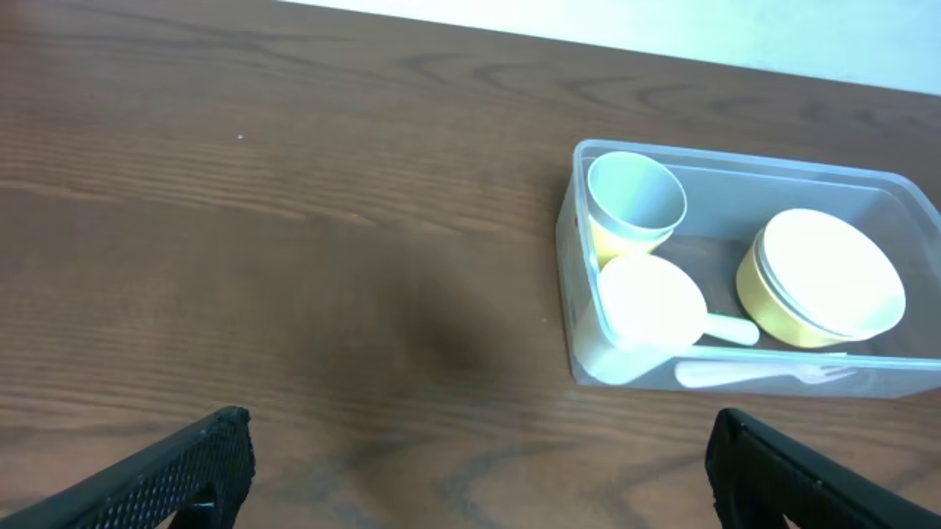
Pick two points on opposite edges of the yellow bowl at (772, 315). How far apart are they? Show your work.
Real size ≈ 8.8 cm
Edge pixels: (744, 259), (816, 345)
Size in pixels = √((816 - 744)² + (345 - 259)²) = 112 px
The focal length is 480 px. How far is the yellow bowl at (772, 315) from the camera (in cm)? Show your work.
Distance = focal length × real size / size in pixels = 480 × 8.8 / 112 = 37.7 cm
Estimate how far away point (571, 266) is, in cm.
37.7
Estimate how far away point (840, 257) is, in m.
0.396
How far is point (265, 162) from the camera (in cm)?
45.2
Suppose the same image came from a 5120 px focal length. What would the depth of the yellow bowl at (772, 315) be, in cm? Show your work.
Distance = focal length × real size / size in pixels = 5120 × 8.8 / 112 = 402.3 cm
